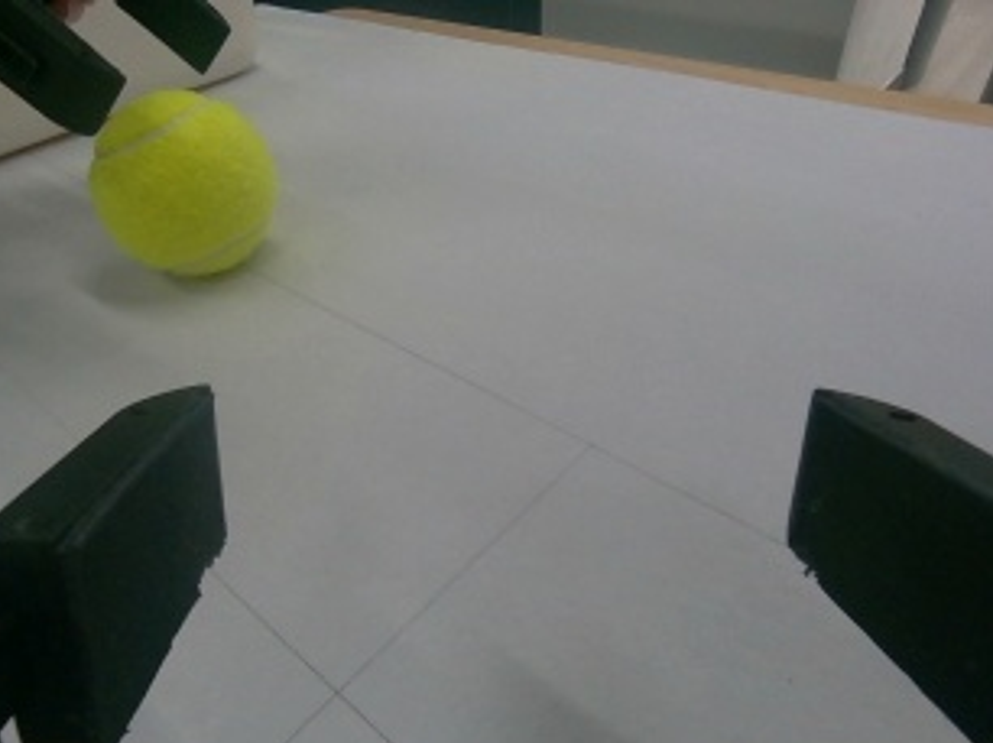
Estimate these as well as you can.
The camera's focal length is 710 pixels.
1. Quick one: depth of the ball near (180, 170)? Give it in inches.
9.3 inches
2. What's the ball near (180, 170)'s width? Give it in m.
0.063 metres
